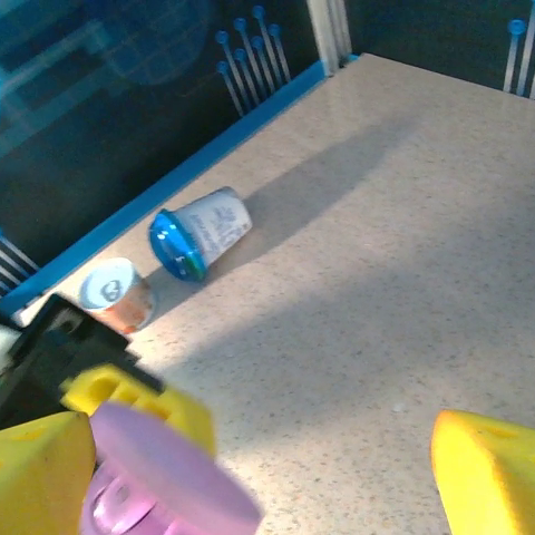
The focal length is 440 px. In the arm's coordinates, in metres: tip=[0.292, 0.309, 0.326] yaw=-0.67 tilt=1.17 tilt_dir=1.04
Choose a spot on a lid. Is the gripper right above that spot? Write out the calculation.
Lid: pixel (164, 479)
Spot straight below the gripper: below the picture
Error right in the picture ≈ -0.029 m
Error up in the picture ≈ -0.004 m
Picture right, in the arm's axes = (cos(yaw), sin(yaw)) = (cos(-0.67), sin(-0.67)) = (0.784, -0.621)
Picture up, in the arm's axes = (-sin(yaw), cos(yaw)) = (0.621, 0.784)
Move = error right × picture right + error up × picture up = -0.029 × (0.784, -0.621) + (-0.004) × (0.621, 0.784) = (-0.025, 0.015) m
Target = tip + move = (0.292, 0.309) + (-0.025, 0.015) = (0.267, 0.324) m
Distance to move = √((-0.025)² + 0.015²) = 0.029 m
Lined up (within 0.02 m)? 0.029 ≥ 0.02, so no
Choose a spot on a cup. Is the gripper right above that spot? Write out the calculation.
Cup: pixel (197, 234)
Spot straight below the gripper: below the picture
Error right in the picture ≈ -0.150 m
Error up in the picture ≈ 0.329 m
Picture right, in the arm's axes = (cos(yaw), sin(yaw)) = (cos(-0.67), sin(-0.67)) = (0.784, -0.621)
Picture up, in the arm's axes = (-sin(yaw), cos(yaw)) = (0.621, 0.784)
Move = error right × picture right + error up × picture up = -0.150 × (0.784, -0.621) + 0.329 × (0.621, 0.784) = (0.087, 0.351) m
Target = tip + move = (0.292, 0.309) + (0.087, 0.351) = (0.379, 0.660) m
Distance to move = √(0.087² + 0.351²) = 0.362 m
Lined up (within 0.02 m)? 0.362 ≥ 0.02, so no
